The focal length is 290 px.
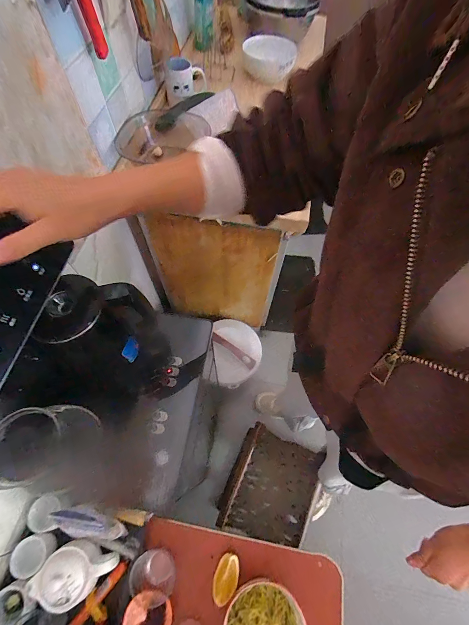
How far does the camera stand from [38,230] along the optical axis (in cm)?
24.3

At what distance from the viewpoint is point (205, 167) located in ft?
0.985

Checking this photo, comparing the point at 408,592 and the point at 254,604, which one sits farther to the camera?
the point at 408,592

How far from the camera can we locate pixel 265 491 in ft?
2.704

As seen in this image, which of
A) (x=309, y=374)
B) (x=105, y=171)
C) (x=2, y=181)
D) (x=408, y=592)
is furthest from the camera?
(x=408, y=592)

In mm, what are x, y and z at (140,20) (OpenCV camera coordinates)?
(-207, -638, 628)

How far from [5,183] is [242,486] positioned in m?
0.867

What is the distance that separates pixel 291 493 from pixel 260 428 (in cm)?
19.2

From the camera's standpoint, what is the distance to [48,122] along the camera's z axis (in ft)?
1.598

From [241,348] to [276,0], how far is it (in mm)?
1251

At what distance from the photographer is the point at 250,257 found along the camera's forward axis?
0.814m

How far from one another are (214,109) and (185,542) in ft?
3.519

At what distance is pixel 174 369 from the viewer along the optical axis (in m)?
0.527

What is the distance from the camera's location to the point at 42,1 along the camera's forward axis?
432 mm

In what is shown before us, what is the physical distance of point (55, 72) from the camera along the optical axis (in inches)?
19.06

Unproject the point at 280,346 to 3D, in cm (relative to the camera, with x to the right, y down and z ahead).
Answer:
(20.8, 15.4, 129.3)

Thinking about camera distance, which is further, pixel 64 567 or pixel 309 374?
pixel 64 567

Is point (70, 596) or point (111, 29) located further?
point (111, 29)

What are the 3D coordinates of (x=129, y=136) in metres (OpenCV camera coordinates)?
(-0.263, -0.440, 0.718)

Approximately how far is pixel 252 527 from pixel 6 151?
0.970m

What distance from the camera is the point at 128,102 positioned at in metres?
0.719

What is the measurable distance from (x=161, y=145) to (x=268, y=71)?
0.488m

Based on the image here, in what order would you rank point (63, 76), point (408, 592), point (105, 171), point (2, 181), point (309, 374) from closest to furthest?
point (2, 181)
point (309, 374)
point (63, 76)
point (105, 171)
point (408, 592)
